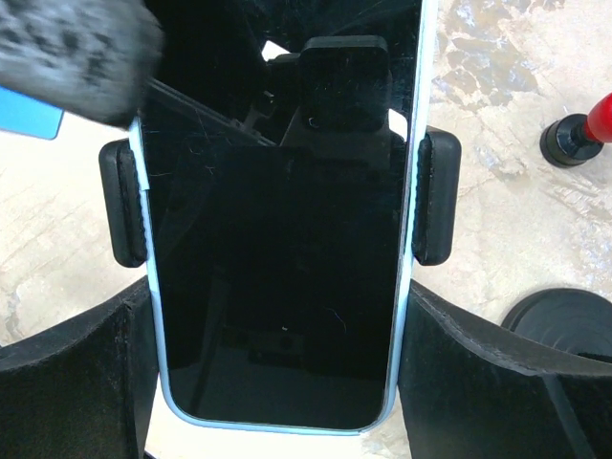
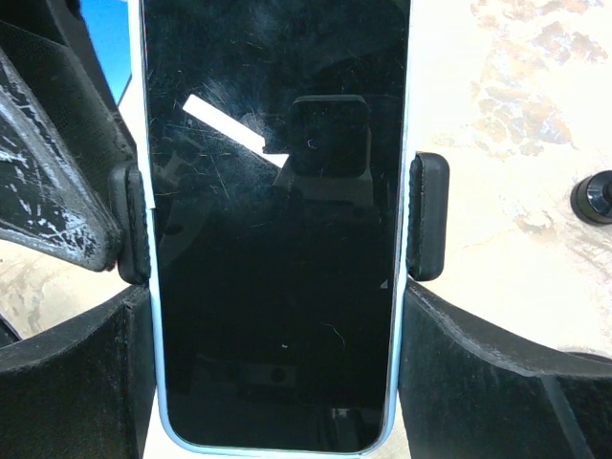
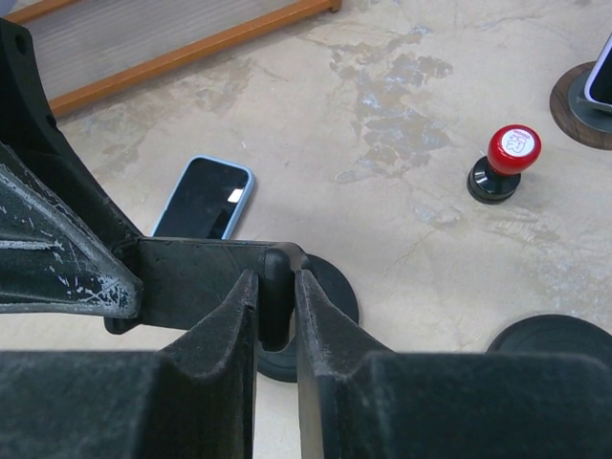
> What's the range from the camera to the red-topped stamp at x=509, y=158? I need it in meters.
roughly 0.318 metres
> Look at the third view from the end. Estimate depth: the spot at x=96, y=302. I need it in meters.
roughly 0.331 metres
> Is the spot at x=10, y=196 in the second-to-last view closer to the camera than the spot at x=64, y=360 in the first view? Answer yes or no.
no
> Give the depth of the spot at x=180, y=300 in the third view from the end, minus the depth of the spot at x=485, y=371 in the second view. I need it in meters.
0.044 metres
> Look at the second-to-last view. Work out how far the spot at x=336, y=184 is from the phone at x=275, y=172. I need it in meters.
roughly 0.017 metres
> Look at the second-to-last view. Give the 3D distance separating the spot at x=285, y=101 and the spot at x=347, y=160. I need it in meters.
roughly 0.023 metres
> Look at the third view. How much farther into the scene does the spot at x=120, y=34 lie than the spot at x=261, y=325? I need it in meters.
roughly 0.367 metres
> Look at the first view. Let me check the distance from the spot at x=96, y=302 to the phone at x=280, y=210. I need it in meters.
roughly 0.281 metres
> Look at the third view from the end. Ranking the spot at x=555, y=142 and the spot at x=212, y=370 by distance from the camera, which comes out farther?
the spot at x=555, y=142
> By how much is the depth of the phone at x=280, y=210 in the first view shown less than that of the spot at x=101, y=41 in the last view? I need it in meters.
0.396 metres
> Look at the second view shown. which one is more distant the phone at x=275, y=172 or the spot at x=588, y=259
the spot at x=588, y=259
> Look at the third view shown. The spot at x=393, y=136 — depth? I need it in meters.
roughly 0.418 metres
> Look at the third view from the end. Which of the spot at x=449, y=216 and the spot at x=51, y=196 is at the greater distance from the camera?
the spot at x=51, y=196
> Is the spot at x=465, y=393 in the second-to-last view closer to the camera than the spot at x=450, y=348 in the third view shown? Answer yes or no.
yes
